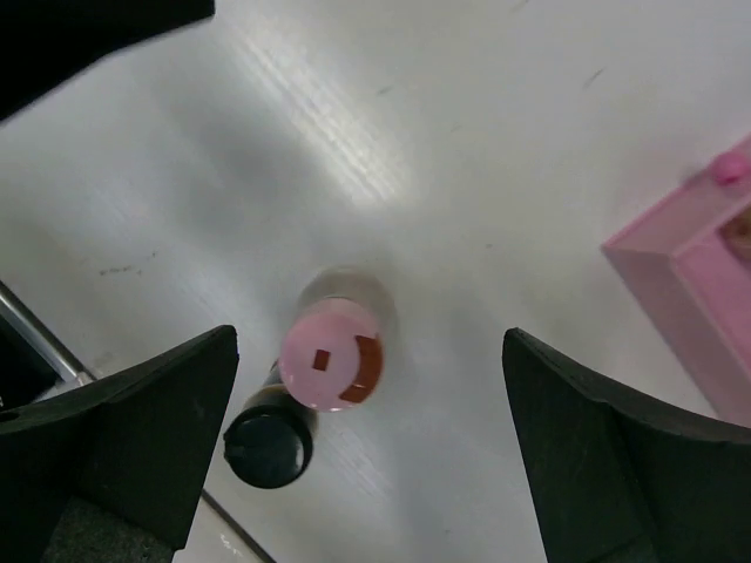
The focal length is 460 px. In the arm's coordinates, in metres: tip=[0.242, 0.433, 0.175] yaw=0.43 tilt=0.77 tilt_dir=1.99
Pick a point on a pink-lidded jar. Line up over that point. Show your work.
Pink-lidded jar: at (332, 346)
Going straight down, the gripper lands at: (376, 283)
Offset right in the image ≈ -0.017 m
Offset up in the image ≈ -0.016 m
Image right, in the arm's axes = (cos(yaw), sin(yaw)) = (cos(0.43), sin(0.43)) = (0.909, 0.417)
Image up, in the arm's axes = (-sin(yaw), cos(yaw)) = (-0.417, 0.909)
Move = offset right × image right + offset up × image up = -0.017 × (0.909, 0.417) + (-0.016) × (-0.417, 0.909) = (-0.009, -0.022) m
New position = tip + move = (0.242, 0.433) + (-0.009, -0.022) = (0.233, 0.411) m
Distance to move = √((-0.009)² + (-0.022)²) = 0.024 m
Lined up already (within 0.02 m)? 0.024 ≥ 0.02, so no
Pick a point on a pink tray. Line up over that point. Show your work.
Pink tray: at (674, 260)
Going straight down, the gripper lands at: (376, 283)
Offset right in the image ≈ 0.155 m
Offset up in the image ≈ 0.019 m
Image right, in the arm's axes = (cos(yaw), sin(yaw)) = (cos(0.43), sin(0.43)) = (0.909, 0.417)
Image up, in the arm's axes = (-sin(yaw), cos(yaw)) = (-0.417, 0.909)
Move = offset right × image right + offset up × image up = 0.155 × (0.909, 0.417) + 0.019 × (-0.417, 0.909) = (0.133, 0.082) m
New position = tip + move = (0.242, 0.433) + (0.133, 0.082) = (0.375, 0.515) m
Distance to move = √(0.133² + 0.082²) = 0.156 m
Lined up already (within 0.02 m)? 0.156 ≥ 0.02, so no
